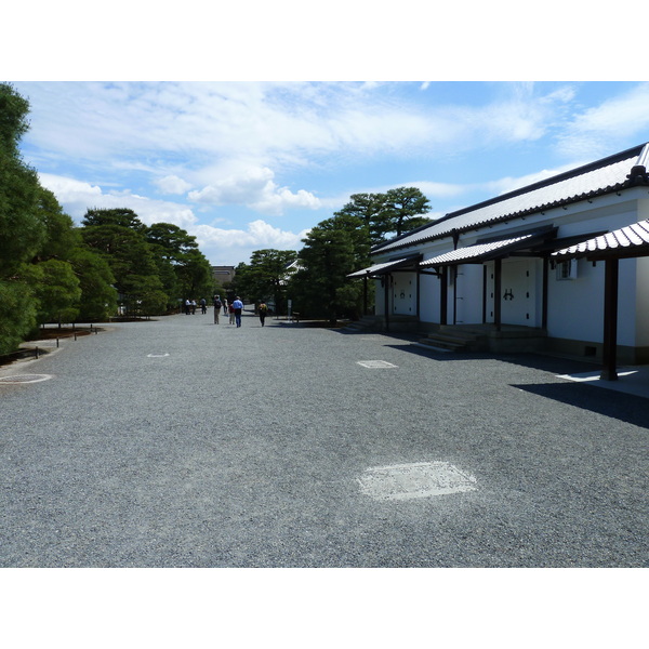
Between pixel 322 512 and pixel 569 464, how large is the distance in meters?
2.43

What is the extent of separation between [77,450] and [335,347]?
9820 millimetres

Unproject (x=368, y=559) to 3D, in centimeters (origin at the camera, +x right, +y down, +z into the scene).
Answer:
(26, 139, 281)

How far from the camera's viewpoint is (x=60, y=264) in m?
15.3

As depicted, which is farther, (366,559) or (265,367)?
(265,367)

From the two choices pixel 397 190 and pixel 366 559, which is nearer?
pixel 366 559

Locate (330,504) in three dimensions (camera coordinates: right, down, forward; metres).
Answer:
(0.04, 1.35, 3.55)

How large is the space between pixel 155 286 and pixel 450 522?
30598 mm

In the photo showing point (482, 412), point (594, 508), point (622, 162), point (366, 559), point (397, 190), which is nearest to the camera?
point (366, 559)

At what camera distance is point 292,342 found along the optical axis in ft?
52.1

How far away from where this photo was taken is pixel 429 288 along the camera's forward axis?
20094 mm

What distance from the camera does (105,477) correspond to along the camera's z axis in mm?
4129

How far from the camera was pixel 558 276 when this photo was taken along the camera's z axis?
1224cm

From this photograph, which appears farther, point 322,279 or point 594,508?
point 322,279

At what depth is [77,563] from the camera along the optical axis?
110 inches

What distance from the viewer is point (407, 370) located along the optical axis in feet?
32.1

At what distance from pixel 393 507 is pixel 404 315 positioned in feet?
63.0

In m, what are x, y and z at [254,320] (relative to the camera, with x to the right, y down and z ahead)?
(-4.46, -0.24, 30.38)

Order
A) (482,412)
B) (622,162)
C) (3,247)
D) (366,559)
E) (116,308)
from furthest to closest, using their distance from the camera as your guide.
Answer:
(116,308) > (622,162) > (3,247) > (482,412) > (366,559)

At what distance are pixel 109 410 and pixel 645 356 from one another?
10.2 metres

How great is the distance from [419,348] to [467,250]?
11.7 feet

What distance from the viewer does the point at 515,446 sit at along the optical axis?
16.0 ft

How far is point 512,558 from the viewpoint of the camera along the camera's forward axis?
111 inches
